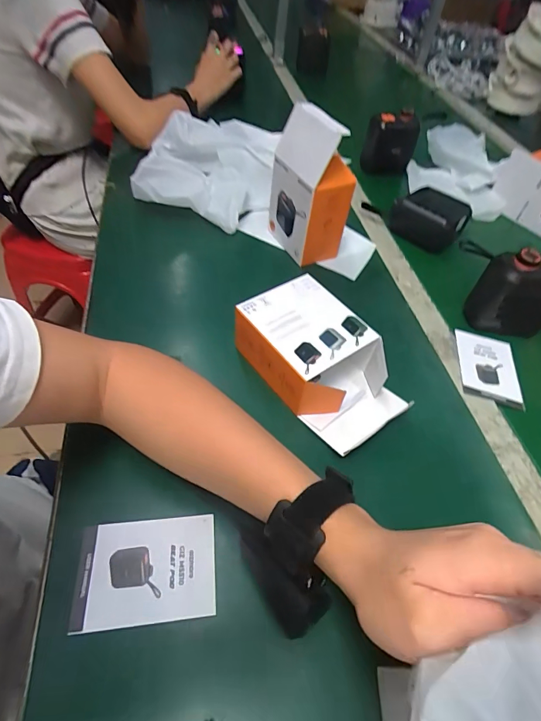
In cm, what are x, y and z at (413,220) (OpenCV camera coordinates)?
(22.3, -21.9, 59.5)

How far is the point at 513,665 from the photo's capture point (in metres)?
0.131

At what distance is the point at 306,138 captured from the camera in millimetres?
470

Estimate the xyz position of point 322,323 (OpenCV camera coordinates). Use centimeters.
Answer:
(5.1, -3.6, 37.4)

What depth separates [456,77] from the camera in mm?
1155

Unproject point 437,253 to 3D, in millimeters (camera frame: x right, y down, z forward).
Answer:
(263, -169, 601)

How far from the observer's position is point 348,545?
212 mm

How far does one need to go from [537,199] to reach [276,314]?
0.554 m

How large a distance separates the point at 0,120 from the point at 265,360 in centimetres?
77.9

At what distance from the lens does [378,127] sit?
68.5cm

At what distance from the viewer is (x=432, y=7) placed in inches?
42.95

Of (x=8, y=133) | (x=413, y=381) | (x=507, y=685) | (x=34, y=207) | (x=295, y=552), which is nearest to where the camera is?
(x=507, y=685)

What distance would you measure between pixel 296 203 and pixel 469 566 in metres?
0.441

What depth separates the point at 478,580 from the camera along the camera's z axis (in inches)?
6.60

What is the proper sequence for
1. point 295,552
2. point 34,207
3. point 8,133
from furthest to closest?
point 34,207, point 8,133, point 295,552

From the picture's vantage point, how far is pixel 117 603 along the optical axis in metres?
0.272

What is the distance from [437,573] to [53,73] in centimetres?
90.8

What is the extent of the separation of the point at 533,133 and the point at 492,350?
985mm

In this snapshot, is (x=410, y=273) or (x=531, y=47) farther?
(x=531, y=47)

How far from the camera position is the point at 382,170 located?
2.432 ft

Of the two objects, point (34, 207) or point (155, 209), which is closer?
point (155, 209)

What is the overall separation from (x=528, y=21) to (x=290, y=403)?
3.395 ft

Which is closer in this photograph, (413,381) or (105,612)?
(105,612)
